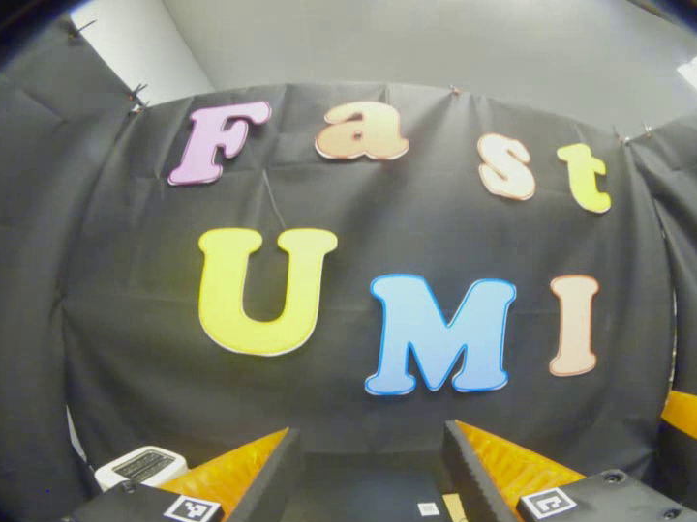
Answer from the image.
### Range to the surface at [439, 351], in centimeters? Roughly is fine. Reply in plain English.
The z-distance from the camera to the surface at [439, 351] is 67 centimeters.

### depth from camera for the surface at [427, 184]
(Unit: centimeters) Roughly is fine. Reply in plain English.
In this image, the depth of the surface at [427, 184] is roughly 77 centimeters.

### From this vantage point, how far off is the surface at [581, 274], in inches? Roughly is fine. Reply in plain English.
The camera sees the surface at [581, 274] at a depth of 28 inches.

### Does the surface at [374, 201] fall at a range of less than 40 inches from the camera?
yep

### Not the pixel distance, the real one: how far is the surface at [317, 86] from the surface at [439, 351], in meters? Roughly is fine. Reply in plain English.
The direct distance between the surface at [317, 86] and the surface at [439, 351] works out to 0.97 meters.

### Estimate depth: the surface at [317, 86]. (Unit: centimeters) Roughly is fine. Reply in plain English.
From where the picture was taken, the surface at [317, 86] is about 87 centimeters away.

